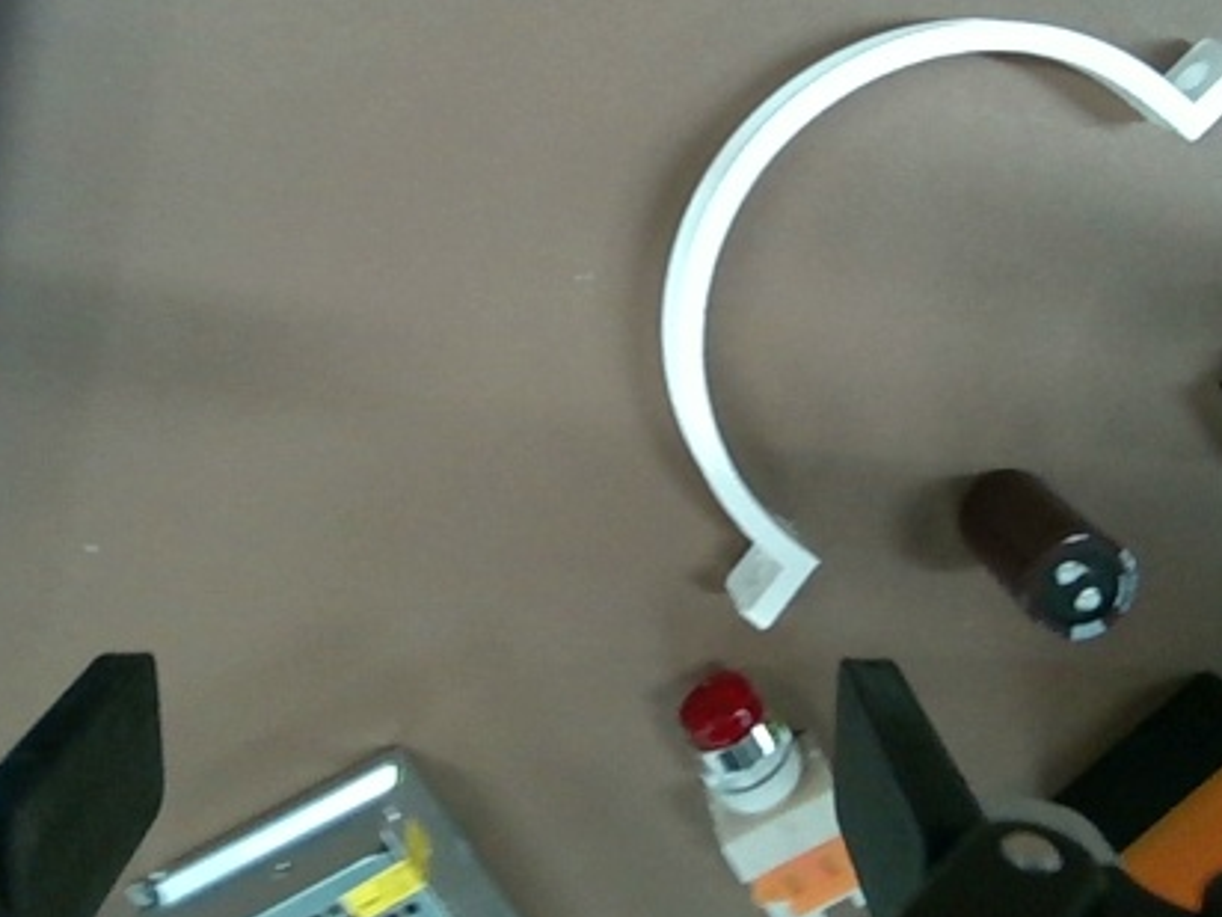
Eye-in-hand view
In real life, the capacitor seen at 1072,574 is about 2.1 inches long.
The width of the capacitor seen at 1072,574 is 1.1 inches.
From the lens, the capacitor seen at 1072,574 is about 11.6 inches away.
